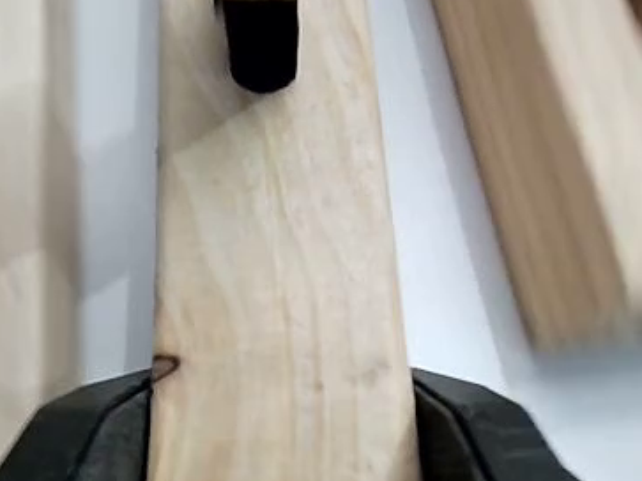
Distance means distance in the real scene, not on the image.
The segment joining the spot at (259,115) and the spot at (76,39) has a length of 0.06 metres.
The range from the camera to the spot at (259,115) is 0.11 metres.
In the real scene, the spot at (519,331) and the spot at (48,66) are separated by 0.11 metres, point to point.
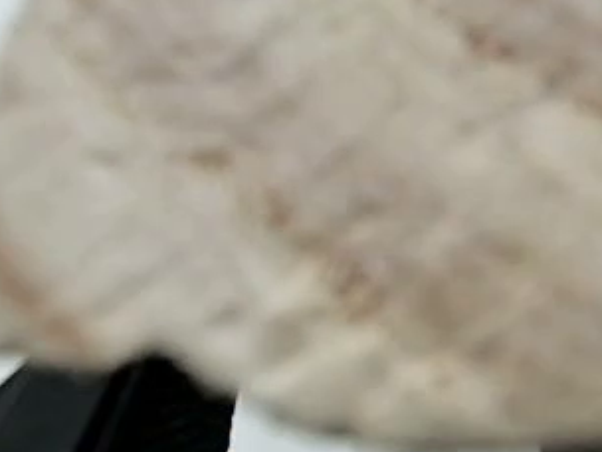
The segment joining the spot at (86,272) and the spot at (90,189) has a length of 0.01 metres.
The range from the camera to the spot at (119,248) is 0.07 metres.
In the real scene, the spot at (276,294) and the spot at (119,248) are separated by 0.02 metres, point to point.
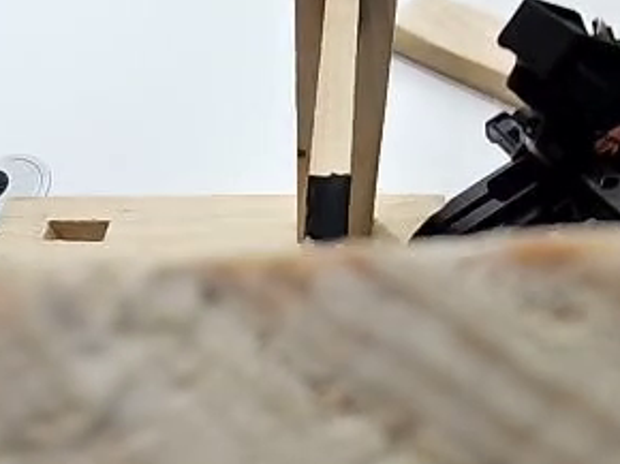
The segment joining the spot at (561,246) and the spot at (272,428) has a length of 0.03 metres.
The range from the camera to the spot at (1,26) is 0.51 metres.
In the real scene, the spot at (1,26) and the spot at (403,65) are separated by 0.30 metres, point to point.
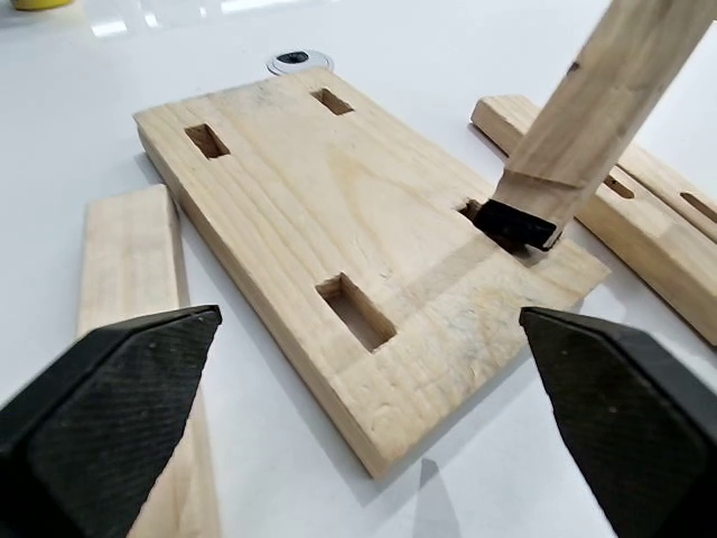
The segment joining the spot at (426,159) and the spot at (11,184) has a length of 0.24 metres.
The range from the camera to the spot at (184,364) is 0.08 metres.
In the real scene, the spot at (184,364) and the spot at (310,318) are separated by 0.05 metres, point to point.
